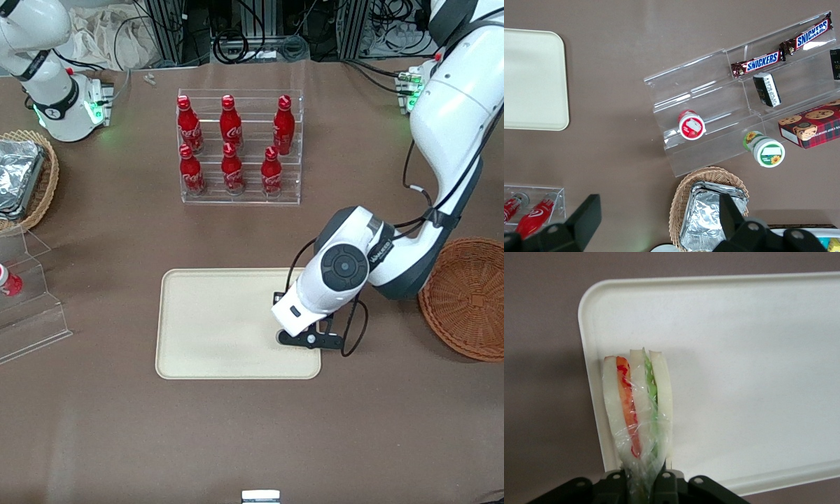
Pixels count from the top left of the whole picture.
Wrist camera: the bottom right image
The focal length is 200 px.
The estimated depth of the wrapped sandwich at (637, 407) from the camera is 13.4 cm.
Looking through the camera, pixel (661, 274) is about 20.8 cm away.
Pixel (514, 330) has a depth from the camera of 19.6 cm.
